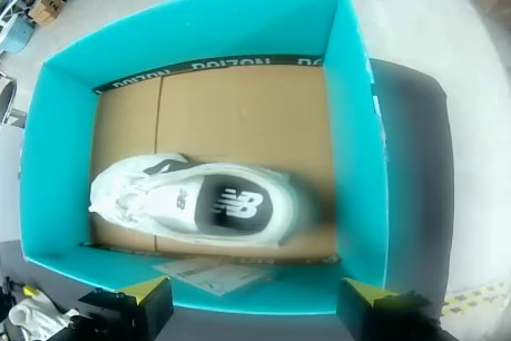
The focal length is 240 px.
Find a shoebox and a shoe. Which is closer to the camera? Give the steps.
Shoebox: at (252, 76), depth ≈ 30.5 cm
Shoe: at (217, 204), depth ≈ 25.4 cm
Compare the depths: 25.4 < 30.5
Answer: shoe
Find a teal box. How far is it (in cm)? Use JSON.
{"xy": [294, 20], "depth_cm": 20.5}
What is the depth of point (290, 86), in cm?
29.9
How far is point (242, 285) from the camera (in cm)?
20.2
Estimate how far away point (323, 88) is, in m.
0.295
